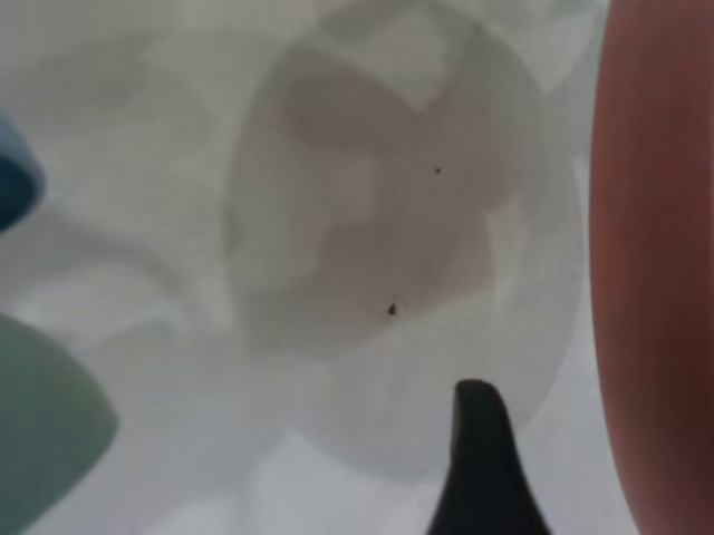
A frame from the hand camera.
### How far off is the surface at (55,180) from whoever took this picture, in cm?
21.7

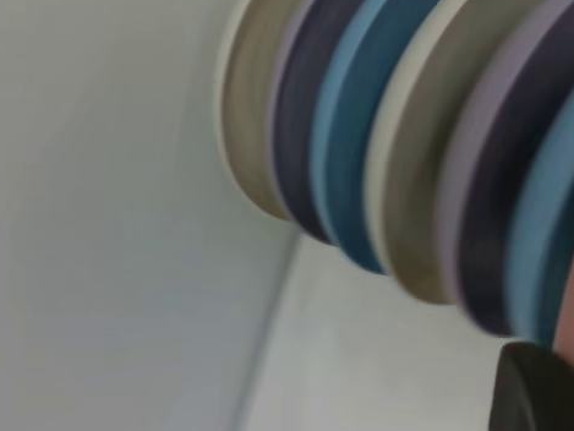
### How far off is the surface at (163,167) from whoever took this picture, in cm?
49.9

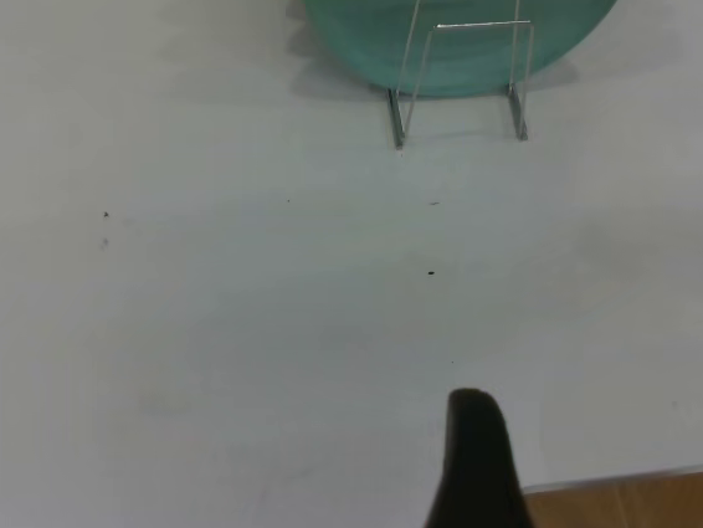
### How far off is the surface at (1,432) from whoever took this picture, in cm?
43.4

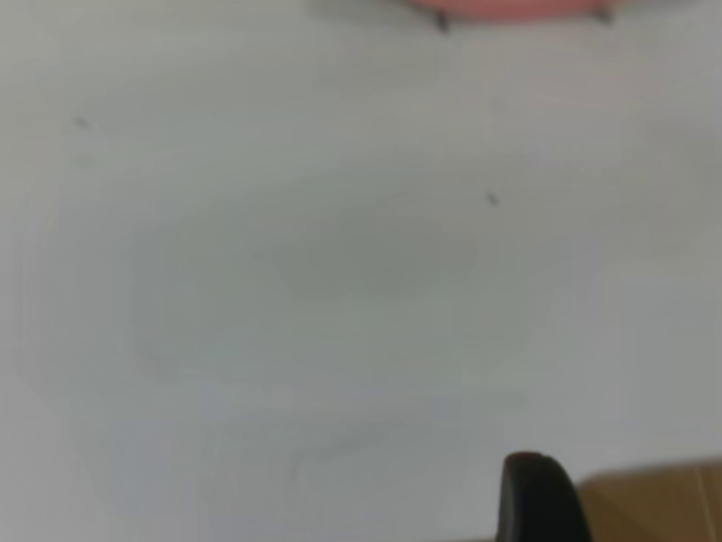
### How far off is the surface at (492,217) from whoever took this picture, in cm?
44.3

